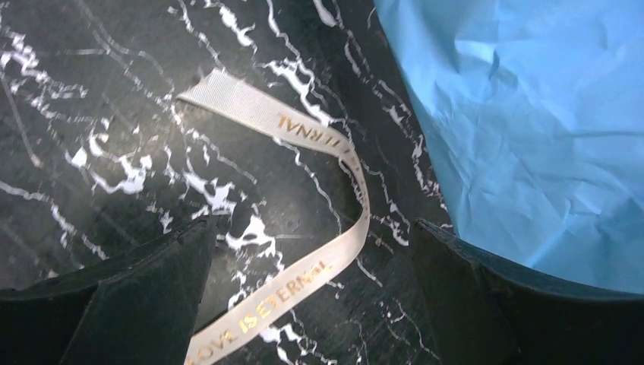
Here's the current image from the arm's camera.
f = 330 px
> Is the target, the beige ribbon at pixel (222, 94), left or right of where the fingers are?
left
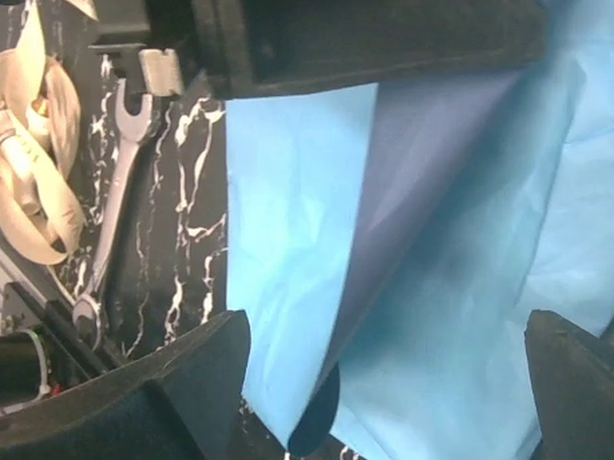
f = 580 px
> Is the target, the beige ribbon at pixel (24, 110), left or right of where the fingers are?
left
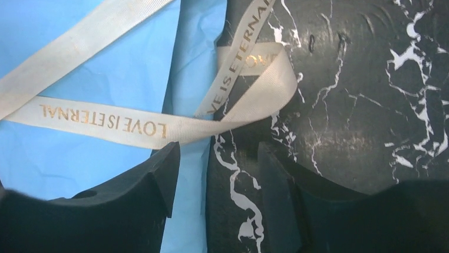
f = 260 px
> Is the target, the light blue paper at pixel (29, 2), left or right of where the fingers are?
left
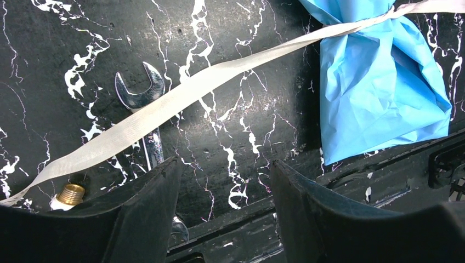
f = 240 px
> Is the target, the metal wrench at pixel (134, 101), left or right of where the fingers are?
left
